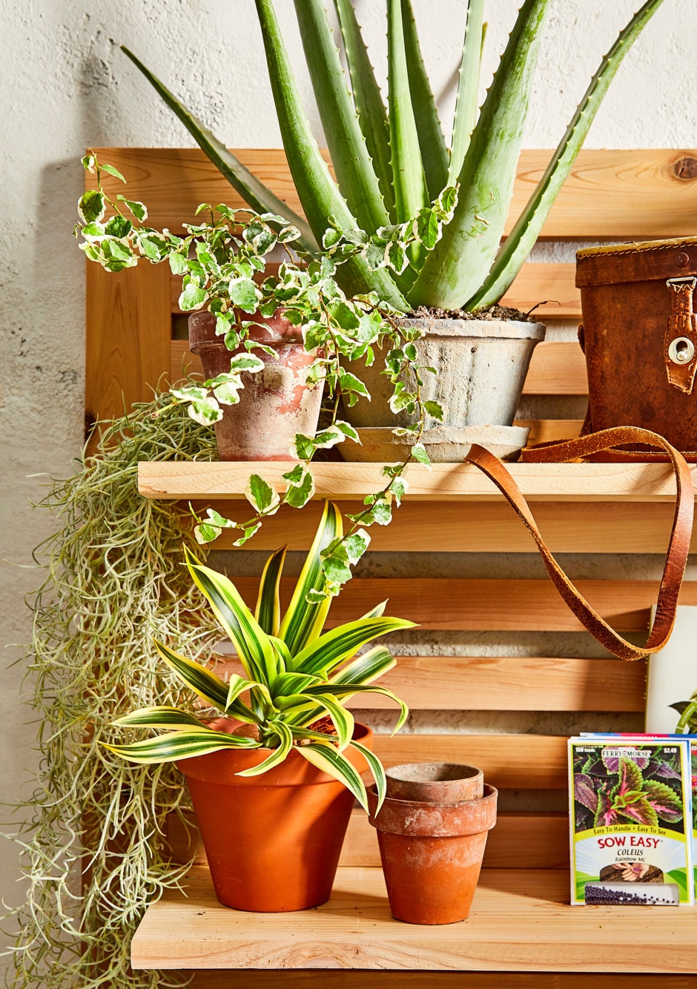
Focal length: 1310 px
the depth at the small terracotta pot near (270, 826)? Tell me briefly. The depth is 869 mm.
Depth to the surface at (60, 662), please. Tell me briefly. The depth is 966 mm.
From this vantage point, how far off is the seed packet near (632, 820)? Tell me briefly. I'd estimate 923 mm.
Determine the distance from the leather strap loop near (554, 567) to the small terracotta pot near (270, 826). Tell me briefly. Best guess: 255 mm.
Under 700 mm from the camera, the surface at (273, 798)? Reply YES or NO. NO
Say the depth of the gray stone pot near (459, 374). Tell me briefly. Approximately 862 mm.
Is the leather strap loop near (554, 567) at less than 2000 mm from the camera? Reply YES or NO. YES
